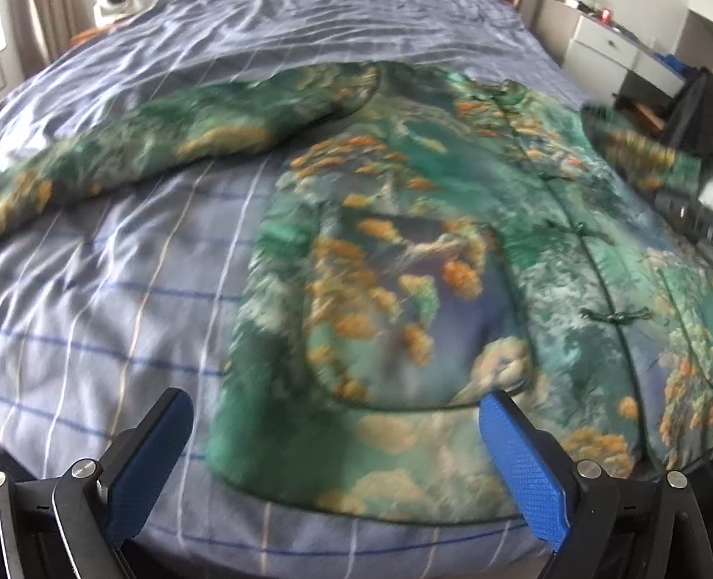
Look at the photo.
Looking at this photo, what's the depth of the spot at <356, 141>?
32.0 centimeters
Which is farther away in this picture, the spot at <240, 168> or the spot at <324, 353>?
the spot at <240, 168>
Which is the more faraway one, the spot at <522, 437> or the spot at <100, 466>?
the spot at <522, 437>
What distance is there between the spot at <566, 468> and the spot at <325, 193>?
23.7 centimeters
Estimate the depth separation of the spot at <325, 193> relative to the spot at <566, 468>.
19.5 centimeters
